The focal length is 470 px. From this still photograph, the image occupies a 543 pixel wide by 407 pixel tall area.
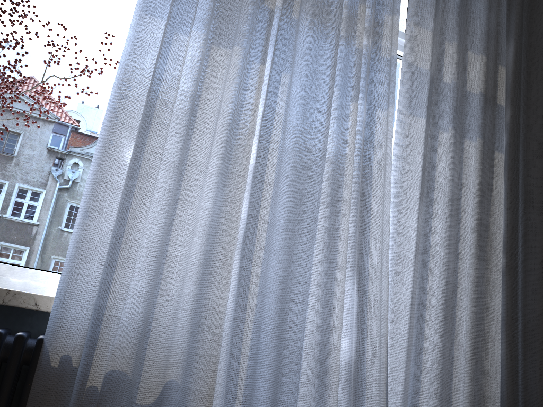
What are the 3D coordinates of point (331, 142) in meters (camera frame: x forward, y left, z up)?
(1.43, -0.18, 0.21)

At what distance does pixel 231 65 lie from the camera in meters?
1.38

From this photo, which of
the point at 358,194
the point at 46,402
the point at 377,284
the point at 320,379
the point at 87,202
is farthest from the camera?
the point at 358,194

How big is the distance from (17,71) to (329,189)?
2.97 feet

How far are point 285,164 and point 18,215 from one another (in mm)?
830

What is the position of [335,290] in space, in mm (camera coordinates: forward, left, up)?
(1276, -175, -215)

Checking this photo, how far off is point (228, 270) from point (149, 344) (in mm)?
260

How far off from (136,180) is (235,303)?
0.40 m

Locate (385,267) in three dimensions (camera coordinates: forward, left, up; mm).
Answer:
(1422, -344, -172)

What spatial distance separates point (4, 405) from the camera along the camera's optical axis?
103cm

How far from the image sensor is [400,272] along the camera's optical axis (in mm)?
1448

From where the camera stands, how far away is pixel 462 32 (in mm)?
1748

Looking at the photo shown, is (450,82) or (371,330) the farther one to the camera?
(450,82)

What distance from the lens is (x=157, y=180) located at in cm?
123

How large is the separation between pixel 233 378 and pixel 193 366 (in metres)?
0.10

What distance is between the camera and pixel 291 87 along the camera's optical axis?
1430mm

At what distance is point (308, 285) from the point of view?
4.16ft

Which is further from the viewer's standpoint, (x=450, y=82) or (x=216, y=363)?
(x=450, y=82)

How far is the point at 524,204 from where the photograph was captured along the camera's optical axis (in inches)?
68.3

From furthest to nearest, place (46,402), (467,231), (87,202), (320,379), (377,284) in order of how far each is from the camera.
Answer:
(467,231)
(377,284)
(320,379)
(87,202)
(46,402)

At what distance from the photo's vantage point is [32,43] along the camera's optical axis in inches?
61.0

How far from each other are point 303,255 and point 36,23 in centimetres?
118

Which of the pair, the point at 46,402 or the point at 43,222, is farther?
the point at 43,222
